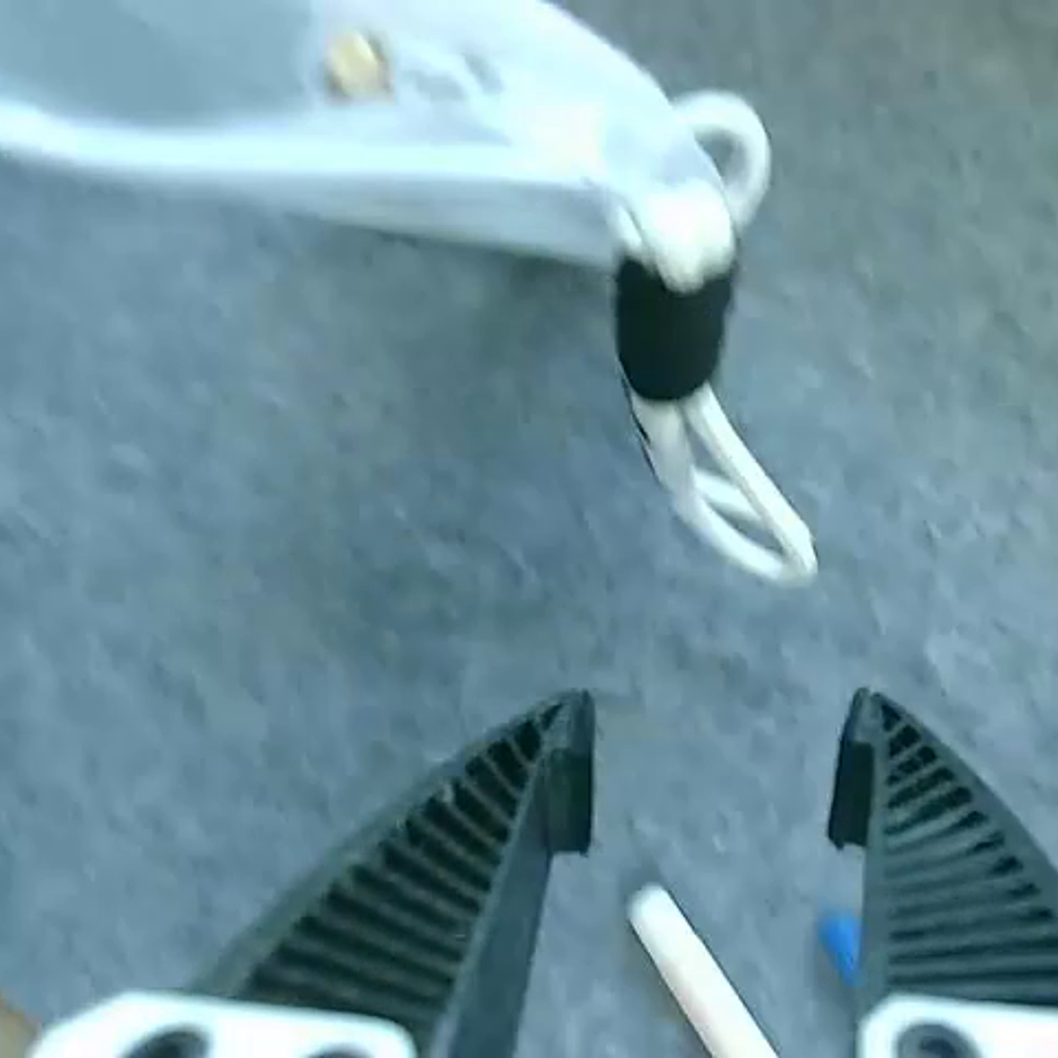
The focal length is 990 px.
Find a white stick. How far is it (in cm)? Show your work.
Position in the image: (686, 970)
Opposite edges: (673, 995), (720, 965)
Size in the image = sqrt((720 - 673)**2 + (995 - 965)**2) = 56 px
Real size ~ 1.3 cm
Distance from the camera = focal length * real size / size in the image = 990 * 1.3 / 56 = 23.0 cm
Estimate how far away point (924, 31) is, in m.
0.344
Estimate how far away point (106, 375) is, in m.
0.307
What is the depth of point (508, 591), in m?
0.274
